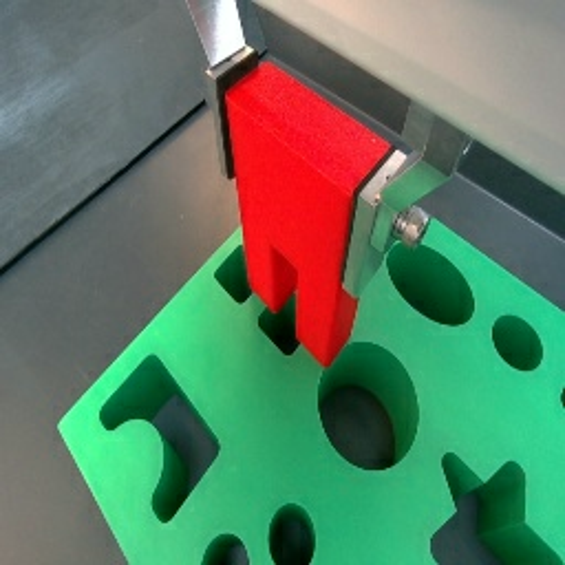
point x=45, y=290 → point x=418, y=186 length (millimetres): 297
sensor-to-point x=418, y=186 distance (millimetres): 98
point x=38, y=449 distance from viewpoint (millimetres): 228
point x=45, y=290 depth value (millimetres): 282
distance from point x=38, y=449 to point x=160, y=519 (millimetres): 120
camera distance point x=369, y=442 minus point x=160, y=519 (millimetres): 56
